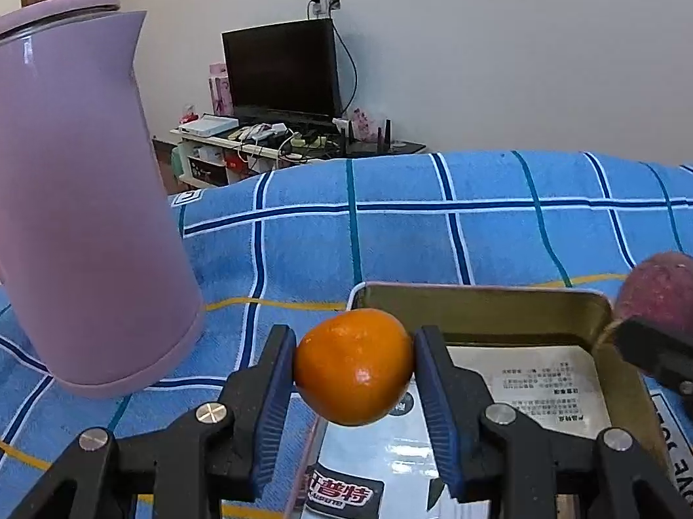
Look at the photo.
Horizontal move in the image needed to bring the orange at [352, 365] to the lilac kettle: left.
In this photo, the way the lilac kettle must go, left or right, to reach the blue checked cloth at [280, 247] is right.
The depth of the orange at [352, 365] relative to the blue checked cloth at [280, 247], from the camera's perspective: closer.
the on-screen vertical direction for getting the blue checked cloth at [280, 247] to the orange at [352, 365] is down
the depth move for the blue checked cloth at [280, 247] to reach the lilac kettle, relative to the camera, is closer
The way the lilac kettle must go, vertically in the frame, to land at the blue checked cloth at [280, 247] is down.
